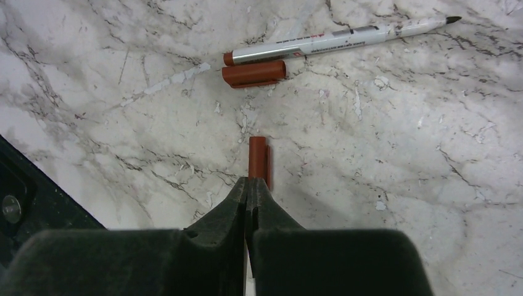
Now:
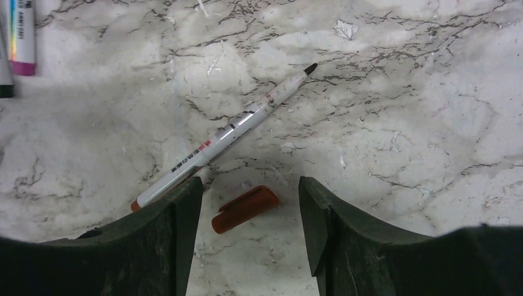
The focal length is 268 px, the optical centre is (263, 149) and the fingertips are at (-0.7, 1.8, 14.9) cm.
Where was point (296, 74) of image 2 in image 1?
[435, 18]
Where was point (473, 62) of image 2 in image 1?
out of view
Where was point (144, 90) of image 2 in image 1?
out of view
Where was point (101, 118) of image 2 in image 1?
out of view
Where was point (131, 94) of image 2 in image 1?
out of view
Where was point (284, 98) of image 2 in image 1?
[410, 33]
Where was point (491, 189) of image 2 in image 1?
out of view
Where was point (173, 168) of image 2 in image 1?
[278, 41]
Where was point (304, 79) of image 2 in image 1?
[441, 24]
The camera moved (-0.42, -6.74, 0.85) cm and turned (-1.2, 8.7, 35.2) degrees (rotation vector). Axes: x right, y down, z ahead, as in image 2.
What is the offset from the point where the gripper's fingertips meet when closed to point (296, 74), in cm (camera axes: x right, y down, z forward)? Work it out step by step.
Same point in image 1: (435, 18)
Lens distortion: small
Corrected for the turn = (435, 18) rotated by (1.2, -8.7, -35.2) degrees = (286, -42)
Parallax in y = -42 - 74 = -116 px
Pixels from centre = -42 - 149 = -191 px
Depth = (focal length * move down - pixels from centre * move ahead) / parallax = (268 * (-6.74) - (-191) * 0.85) / (-116) = (-1806.32 - (-162.35)) / (-116) = -1643.97 / (-116) = 14.2 cm
Right of the camera = (x - centre x) * depth / focal length = (296 - 263) * 14.2 / 268 = 1.7 cm
Down from the camera = (y - centre y) * depth / focal length = (74 - 149) * 14.2 / 268 = -4.0 cm
Offset = (right, down, depth) - fingertips = (1.7, -4.0, 14.2) - (-0.7, 1.8, 14.9) = (2.4, -5.8, -0.7) cm
Between the fingers? no
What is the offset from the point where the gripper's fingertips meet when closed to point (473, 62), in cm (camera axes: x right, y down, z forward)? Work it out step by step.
Same point in image 1: out of view, so can't triangulate
Depth ≈ 13.3 cm
Right of the camera ≈ 10.6 cm
Down from the camera ≈ -4.4 cm
Offset = (right, down, depth) - fingertips = (10.6, -4.4, 13.3) - (-0.7, 1.8, 14.9) = (11.3, -6.2, -1.6) cm
Between the fingers? no
